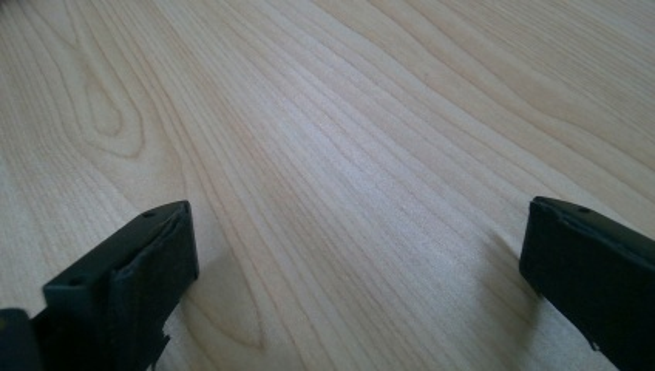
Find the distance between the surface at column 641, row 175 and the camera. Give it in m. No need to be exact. 0.11 metres.
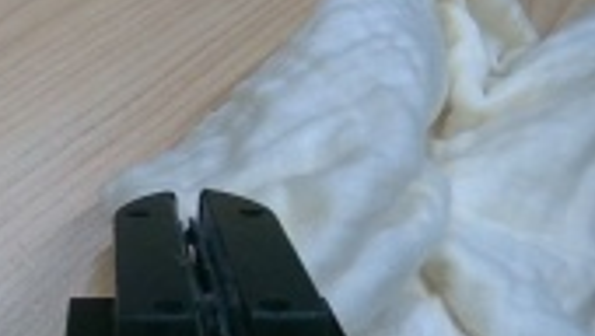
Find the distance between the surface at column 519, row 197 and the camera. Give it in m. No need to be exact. 0.20 metres.
